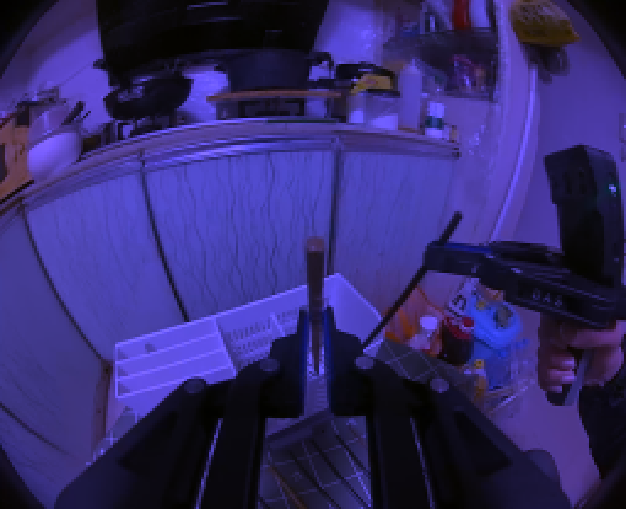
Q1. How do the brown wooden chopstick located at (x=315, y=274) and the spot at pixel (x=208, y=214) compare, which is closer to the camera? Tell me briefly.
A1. The brown wooden chopstick located at (x=315, y=274) is in front.

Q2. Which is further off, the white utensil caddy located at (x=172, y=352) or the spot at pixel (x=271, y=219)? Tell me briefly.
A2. Probably the spot at pixel (x=271, y=219).

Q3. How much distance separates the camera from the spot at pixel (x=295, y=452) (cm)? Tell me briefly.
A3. Depth: 23.7 centimetres.

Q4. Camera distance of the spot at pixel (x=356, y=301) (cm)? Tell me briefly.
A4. 23.7 centimetres from the camera.

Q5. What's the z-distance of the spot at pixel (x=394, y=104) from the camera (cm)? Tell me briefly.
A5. Roughly 55.8 centimetres from the viewpoint.

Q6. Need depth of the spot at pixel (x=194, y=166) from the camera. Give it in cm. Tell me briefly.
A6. 44.0 centimetres, roughly.

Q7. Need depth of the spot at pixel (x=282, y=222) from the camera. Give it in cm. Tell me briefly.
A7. About 58.6 centimetres from the camera.

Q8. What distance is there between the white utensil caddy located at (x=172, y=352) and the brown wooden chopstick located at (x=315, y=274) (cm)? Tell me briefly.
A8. approx 14.9 centimetres

